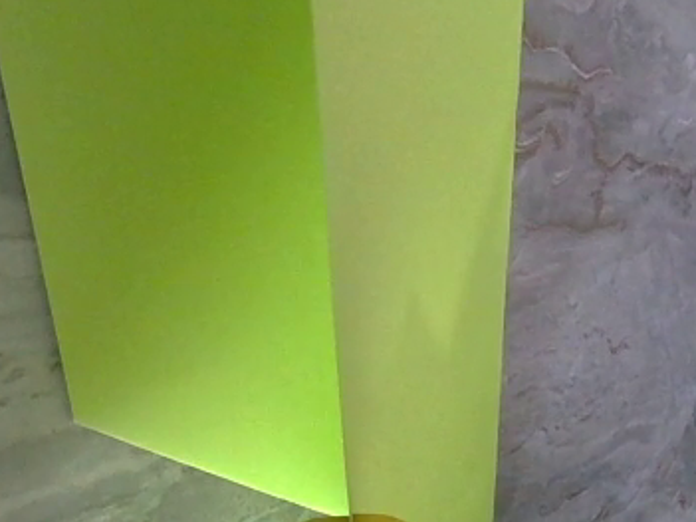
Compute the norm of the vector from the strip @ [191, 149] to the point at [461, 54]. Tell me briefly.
About 0.032 meters.

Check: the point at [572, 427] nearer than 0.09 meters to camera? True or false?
false

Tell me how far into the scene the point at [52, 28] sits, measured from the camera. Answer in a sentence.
It's about 0.074 meters away.

